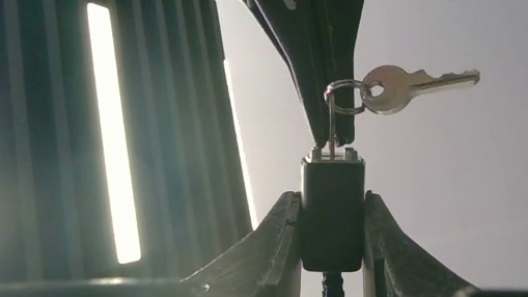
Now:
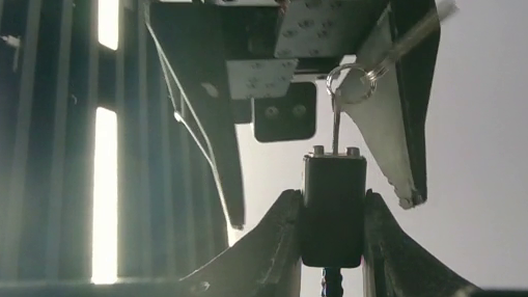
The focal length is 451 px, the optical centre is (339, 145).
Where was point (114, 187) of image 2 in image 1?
[116, 86]
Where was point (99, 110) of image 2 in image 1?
[89, 7]
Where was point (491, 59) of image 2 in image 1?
out of view
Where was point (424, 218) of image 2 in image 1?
[435, 108]
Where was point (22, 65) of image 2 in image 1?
out of view
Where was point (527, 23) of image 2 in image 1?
out of view
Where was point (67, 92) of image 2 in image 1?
out of view
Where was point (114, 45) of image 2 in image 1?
out of view
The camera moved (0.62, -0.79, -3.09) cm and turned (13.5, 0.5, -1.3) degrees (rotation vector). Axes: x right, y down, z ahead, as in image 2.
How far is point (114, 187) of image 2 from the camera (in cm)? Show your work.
Match in image 1: (116, 86)
Lens distortion: small
Corrected for the turn = (116, 86) rotated by (-13.5, -0.5, 1.3) degrees = (112, 188)
Shift in x = 112 - 114 = -2 px, too small to triangulate
Depth ~ 225.5 cm
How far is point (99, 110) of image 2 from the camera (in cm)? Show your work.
Match in image 1: (89, 7)
Lens distortion: small
Corrected for the turn = (89, 7) rotated by (-13.5, -0.5, 1.3) degrees = (97, 112)
Shift in x = 97 - 99 = -2 px, too small to triangulate
Depth ~ 231.9 cm
